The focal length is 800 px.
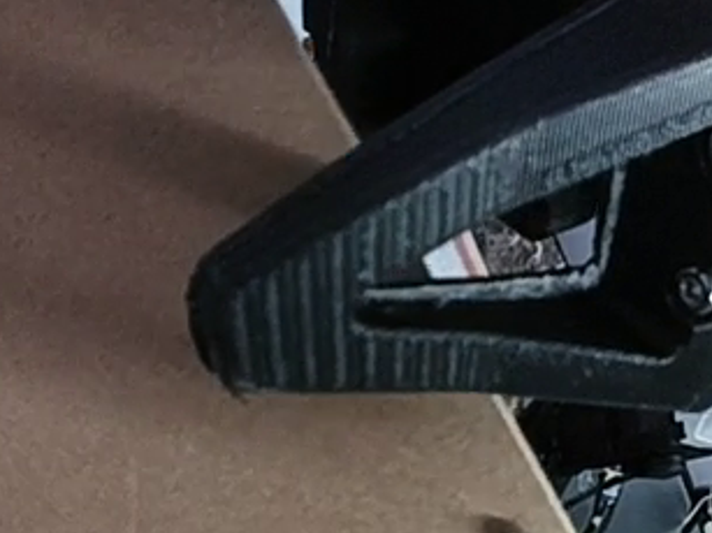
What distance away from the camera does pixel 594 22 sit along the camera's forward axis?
8.5 centimetres

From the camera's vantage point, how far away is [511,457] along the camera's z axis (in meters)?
0.126

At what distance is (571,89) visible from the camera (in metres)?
0.080

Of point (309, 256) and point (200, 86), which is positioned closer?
point (309, 256)

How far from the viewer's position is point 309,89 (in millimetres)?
114

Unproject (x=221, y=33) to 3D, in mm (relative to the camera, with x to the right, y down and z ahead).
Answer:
(-20, -35, 114)

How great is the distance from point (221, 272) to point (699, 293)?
0.062m

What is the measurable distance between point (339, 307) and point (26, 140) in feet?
0.249

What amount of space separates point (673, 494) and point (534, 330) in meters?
0.833

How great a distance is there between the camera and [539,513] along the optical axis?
0.128 meters

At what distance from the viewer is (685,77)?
78 mm

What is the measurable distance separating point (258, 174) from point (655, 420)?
0.528 m

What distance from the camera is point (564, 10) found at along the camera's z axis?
12.7cm

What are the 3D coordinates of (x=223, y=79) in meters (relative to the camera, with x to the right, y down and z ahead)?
(-0.020, -0.028, 0.117)

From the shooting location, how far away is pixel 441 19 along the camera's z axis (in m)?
0.161

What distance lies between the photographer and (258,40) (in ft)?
0.371

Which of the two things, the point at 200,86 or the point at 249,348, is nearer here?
the point at 249,348

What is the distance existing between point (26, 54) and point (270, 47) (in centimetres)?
4.4

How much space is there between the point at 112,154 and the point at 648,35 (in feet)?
0.278

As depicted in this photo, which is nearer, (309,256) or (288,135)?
(309,256)

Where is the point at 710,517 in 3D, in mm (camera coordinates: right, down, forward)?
(415, 299, 842)
